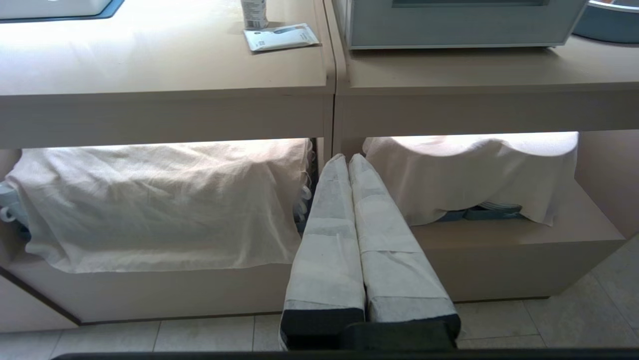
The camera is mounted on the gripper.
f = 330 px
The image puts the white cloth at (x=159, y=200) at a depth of 31.1 inches.
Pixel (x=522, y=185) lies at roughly 32.0 inches from the camera.
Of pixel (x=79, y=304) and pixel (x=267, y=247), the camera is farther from pixel (x=79, y=304).
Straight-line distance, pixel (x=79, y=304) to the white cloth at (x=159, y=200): 20.0 inches.
